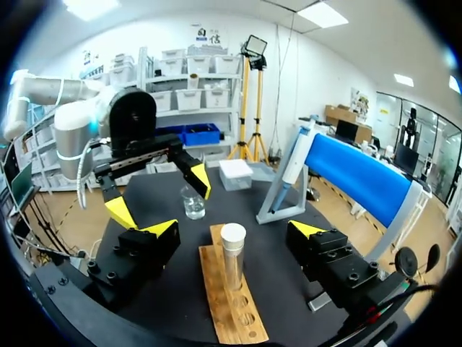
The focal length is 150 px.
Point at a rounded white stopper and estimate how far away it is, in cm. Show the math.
Pixel: (233, 233)
Endpoints: (221, 237), (245, 237)
Size in the image = 245 - 221 = 24 px
Real size ≈ 1.9 cm
Distance from the camera = focal length × real size / size in the image = 150 × 1.9 / 24 = 11.9 cm
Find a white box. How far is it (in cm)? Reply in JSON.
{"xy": [188, 97], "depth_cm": 146.0}
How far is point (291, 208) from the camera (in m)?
0.448
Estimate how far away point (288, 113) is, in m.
2.530
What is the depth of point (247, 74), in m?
1.483
